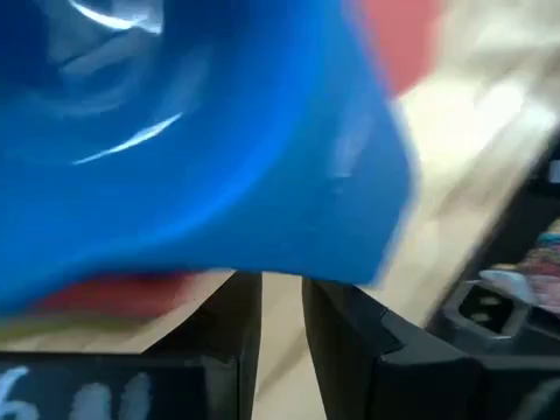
Determine whether the point at (321, 293) is located at a distance greater than 13 centimetres from the camera. -> No.
What distance separates the point at (321, 323) from the camera? Roughly is fine. Reply in plain English. -> Looking through the camera, the point at (321, 323) is about 9 centimetres away.
Which is at less depth: the point at (78, 315) or the point at (499, 320)? Reply in plain English. -> Comparing the point at (78, 315) with the point at (499, 320), the nearer to the camera is the point at (78, 315).
